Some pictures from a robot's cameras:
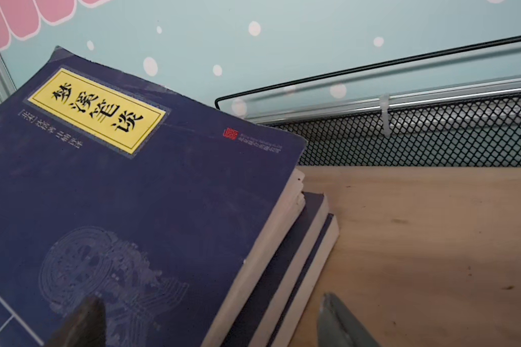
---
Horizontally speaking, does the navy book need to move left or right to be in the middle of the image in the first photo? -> right
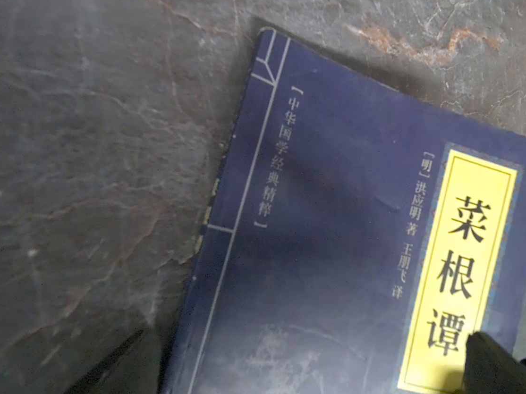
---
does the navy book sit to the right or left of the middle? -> right
